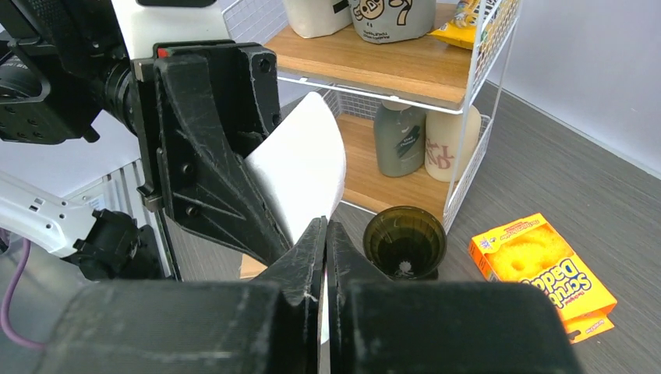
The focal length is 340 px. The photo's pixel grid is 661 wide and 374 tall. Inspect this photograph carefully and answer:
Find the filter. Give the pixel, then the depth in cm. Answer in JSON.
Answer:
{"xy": [300, 167], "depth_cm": 14.6}

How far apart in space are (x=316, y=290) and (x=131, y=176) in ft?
2.626

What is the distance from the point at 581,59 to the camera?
0.542 m

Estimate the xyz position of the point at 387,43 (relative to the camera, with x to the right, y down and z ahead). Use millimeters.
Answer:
(67, -177, 409)

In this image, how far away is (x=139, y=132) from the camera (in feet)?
0.599

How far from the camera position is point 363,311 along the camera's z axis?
0.033m

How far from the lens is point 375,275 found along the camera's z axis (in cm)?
8.3

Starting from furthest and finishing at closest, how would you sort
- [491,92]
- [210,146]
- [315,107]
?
[491,92] → [210,146] → [315,107]

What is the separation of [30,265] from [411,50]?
0.785 m

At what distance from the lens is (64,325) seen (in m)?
0.032

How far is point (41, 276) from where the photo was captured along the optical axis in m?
0.622

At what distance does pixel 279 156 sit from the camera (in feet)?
0.500

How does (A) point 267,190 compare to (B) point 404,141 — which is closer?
(A) point 267,190

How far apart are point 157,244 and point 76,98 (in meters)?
0.429

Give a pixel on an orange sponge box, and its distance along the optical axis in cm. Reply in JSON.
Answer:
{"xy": [546, 269], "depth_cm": 41.5}

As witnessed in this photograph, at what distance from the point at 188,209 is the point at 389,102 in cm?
35.0

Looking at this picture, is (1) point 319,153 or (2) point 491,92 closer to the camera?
(1) point 319,153

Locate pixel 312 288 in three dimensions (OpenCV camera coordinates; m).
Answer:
(-0.004, 0.022, 0.075)

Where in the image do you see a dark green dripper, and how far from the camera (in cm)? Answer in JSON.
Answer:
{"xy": [405, 241], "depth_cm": 48.8}

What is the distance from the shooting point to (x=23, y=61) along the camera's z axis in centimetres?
21.2
